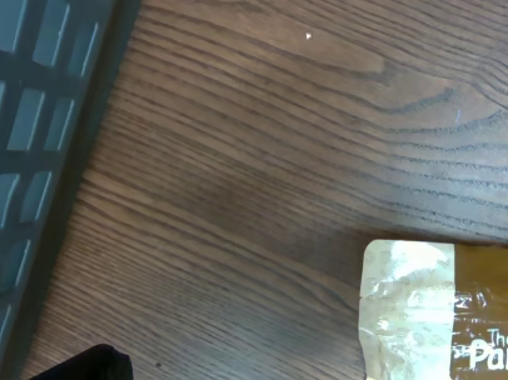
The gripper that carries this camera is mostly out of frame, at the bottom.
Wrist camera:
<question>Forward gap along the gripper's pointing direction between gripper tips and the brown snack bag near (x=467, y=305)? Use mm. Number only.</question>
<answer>82</answer>
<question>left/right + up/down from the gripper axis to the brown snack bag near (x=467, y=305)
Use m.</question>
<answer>0.071 right and 0.044 down</answer>
